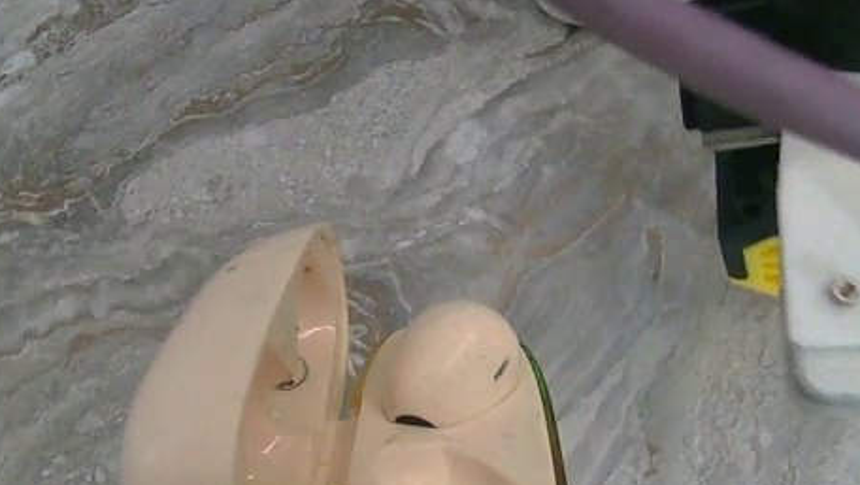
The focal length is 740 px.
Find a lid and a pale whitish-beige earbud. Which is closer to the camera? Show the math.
Lid: at (231, 433), depth: about 5.7 cm
Pale whitish-beige earbud: at (457, 365), depth: about 8.0 cm
Depths: 5.7 < 8.0
Closer: lid
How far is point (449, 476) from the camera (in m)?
0.073
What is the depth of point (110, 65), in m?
0.353
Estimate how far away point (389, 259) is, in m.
0.294
